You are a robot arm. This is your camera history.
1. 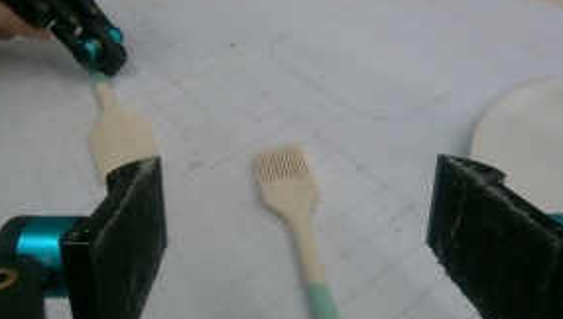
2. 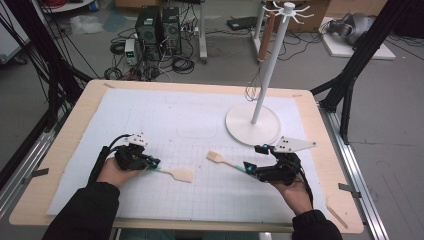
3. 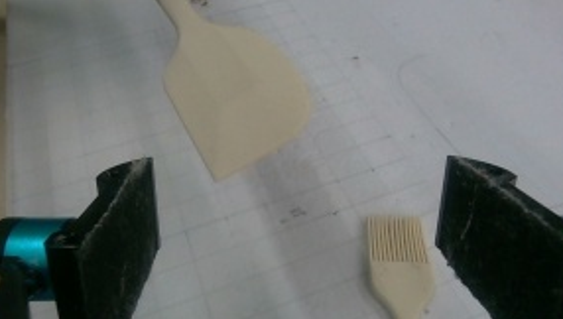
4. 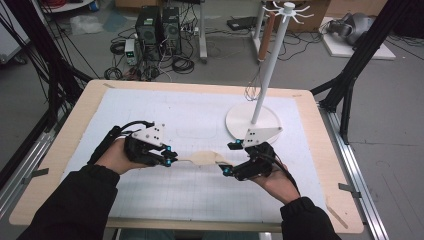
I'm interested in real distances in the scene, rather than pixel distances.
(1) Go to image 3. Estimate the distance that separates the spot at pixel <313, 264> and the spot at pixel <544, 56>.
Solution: 25 centimetres
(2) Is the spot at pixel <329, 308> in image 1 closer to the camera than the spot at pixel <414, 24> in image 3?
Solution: yes
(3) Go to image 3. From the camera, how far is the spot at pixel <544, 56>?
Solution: 34 centimetres
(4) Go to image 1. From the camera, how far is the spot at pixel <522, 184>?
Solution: 23 centimetres
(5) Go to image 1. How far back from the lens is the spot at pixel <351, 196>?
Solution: 25 centimetres
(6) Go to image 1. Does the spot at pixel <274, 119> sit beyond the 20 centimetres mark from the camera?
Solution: yes
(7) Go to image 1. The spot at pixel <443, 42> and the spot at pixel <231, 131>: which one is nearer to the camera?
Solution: the spot at pixel <231, 131>
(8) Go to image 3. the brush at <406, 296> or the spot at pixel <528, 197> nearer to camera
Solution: the spot at pixel <528, 197>
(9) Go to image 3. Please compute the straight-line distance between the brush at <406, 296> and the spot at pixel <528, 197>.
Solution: 14 centimetres
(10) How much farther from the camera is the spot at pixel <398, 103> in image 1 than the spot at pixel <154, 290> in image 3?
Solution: 9 centimetres
